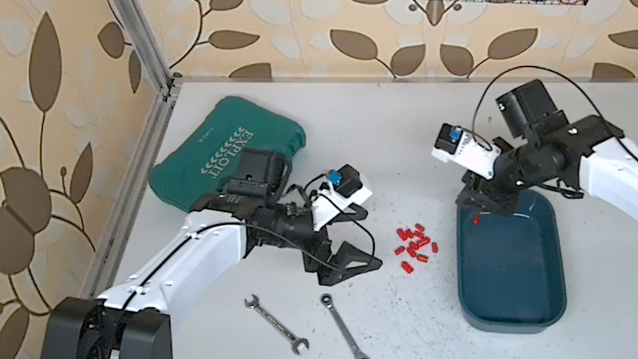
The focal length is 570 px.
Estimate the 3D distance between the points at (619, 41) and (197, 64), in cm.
90.4
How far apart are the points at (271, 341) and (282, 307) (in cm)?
5.4
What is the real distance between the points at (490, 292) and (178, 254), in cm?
52.8
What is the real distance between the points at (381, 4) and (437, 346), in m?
0.640
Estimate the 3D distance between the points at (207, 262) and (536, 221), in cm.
61.1
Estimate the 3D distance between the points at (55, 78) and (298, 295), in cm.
53.0
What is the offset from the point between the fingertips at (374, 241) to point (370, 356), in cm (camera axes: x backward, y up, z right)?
-4.5, -18.4, -0.8
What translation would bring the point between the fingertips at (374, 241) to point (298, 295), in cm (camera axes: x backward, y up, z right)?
-9.8, -10.6, -12.7
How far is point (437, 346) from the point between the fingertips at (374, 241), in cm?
20.3
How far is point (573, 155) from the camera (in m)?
0.620
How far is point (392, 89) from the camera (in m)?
1.239
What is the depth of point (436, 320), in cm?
89.9
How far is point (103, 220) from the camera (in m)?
1.067
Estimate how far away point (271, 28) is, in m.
1.164
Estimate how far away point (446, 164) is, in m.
0.791
